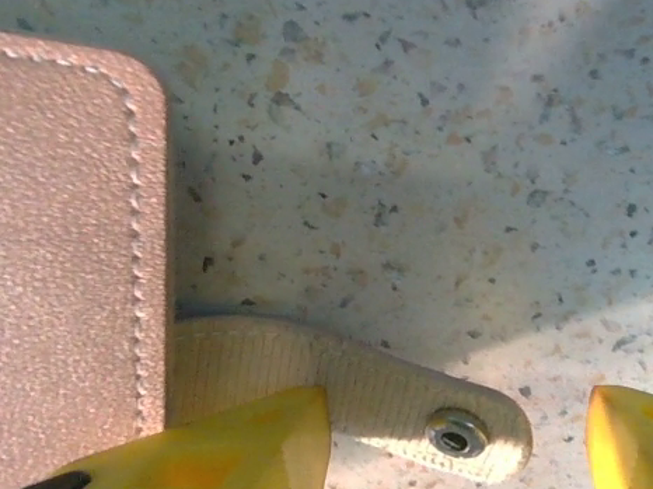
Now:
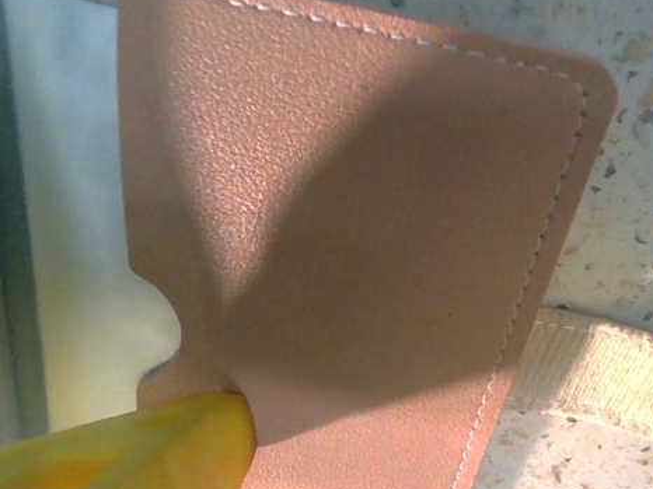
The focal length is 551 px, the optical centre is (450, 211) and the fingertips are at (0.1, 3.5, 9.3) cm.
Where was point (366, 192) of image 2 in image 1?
out of view
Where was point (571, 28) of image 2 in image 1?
[170, 14]
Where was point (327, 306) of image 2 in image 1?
out of view
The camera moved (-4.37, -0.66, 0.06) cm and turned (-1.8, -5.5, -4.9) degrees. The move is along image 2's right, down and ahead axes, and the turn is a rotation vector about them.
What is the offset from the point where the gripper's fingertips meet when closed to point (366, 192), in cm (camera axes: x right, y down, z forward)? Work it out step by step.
In image 1: out of view, so can't triangulate
Depth by eye: about 7.3 cm
Right of the camera = (x - centre x) * depth / focal length = (366 - 450) * 7.3 / 551 = -1.1 cm
Down from the camera = (y - centre y) * depth / focal length = (192 - 211) * 7.3 / 551 = -0.3 cm
From the fingertips = (right, down, depth) - fingertips = (-1.1, -0.3, 7.3) - (0.1, 3.5, 9.3) = (-1.2, -3.8, -2.0) cm
Between the fingers? no
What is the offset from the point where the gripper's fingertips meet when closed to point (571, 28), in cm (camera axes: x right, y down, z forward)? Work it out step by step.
In image 1: (170, 14)
Lens distortion: small
With the camera's turn undone = (170, 14) rotated by (1.8, 5.5, 4.9) degrees = (248, -18)
Parallax in x = 248 - 571 = -323 px
Pixels from centre = 248 - 450 = -202 px
Depth = (focal length * move right - pixels from centre * move ahead) / parallax = (551 * (-4.37) - (-202) * 0.06) / (-323) = (-2407.87 - (-12.12)) / (-323) = -2395.75 / (-323) = 7.4 cm
Right of the camera = (x - centre x) * depth / focal length = (571 - 450) * 7.4 / 551 = 1.6 cm
Down from the camera = (y - centre y) * depth / focal length = (28 - 211) * 7.4 / 551 = -2.5 cm
From the fingertips = (right, down, depth) - fingertips = (1.6, -2.5, 7.4) - (0.1, 3.5, 9.3) = (1.5, -6.0, -1.9) cm
Between the fingers? no
